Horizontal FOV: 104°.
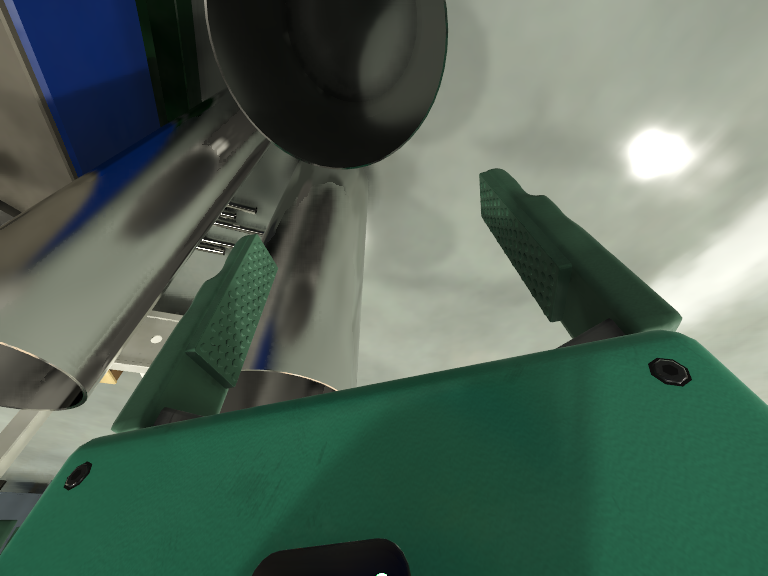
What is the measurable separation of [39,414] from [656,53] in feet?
5.604

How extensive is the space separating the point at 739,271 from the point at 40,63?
5.983ft

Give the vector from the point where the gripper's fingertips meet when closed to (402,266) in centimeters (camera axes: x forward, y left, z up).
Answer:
(91.7, -7.3, 4.6)

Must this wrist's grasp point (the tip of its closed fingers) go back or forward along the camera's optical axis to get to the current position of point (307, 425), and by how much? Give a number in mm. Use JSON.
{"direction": "back", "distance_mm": 95}

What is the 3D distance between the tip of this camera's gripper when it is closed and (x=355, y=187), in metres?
0.596

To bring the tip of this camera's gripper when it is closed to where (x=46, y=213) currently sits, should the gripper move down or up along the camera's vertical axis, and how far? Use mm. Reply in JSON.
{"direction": "up", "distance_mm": 24}

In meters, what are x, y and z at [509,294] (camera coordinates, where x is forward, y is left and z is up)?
(1.166, -0.490, -0.025)

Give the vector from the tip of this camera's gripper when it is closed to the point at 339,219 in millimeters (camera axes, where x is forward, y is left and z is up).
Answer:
(424, 78, 100)

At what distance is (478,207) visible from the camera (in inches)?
35.39

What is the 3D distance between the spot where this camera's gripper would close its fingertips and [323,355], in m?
0.256

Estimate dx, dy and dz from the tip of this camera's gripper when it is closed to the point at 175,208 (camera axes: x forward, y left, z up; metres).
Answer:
(0.148, 0.196, 0.047)

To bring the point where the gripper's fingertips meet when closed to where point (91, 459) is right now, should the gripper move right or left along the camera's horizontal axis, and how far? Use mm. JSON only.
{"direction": "left", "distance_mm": 45}

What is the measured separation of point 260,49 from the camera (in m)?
0.471

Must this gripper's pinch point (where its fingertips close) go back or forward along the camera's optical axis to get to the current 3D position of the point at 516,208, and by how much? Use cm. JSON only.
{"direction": "back", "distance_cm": 4.1}

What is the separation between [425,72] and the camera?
46.1 cm

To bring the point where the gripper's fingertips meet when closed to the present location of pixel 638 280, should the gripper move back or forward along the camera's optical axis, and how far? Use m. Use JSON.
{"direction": "back", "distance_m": 0.076}

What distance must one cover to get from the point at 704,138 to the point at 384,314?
1.070 metres

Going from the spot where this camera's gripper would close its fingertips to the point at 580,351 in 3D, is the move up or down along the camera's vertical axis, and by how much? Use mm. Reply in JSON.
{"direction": "down", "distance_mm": 40}

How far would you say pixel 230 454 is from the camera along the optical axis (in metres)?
0.047

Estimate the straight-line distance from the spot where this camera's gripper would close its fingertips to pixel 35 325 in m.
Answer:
0.209
